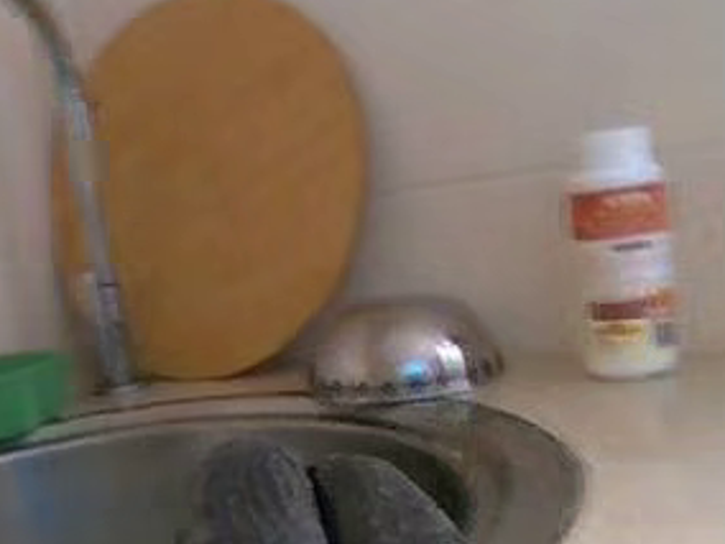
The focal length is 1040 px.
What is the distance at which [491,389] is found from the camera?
0.595m

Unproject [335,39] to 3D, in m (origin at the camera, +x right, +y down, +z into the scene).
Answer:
(-0.021, -0.159, 0.739)

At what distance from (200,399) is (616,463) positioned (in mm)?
329

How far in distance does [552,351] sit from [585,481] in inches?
10.00

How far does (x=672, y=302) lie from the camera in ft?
1.886

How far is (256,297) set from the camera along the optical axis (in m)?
0.732

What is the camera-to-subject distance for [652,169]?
22.47 inches

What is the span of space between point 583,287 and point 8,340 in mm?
443

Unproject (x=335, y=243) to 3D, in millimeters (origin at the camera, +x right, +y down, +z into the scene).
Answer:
(-20, -18, 710)

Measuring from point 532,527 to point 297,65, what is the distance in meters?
0.451

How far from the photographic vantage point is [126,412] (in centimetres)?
66.8

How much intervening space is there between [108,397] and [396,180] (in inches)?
9.93

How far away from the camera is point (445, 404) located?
576 mm

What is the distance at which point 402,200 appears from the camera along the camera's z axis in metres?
0.715

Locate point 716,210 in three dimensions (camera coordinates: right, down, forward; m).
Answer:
(0.194, -0.032, 0.608)

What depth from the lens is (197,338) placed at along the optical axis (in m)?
0.749

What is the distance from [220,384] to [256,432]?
119mm

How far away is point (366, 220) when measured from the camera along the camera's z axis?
73.2 centimetres
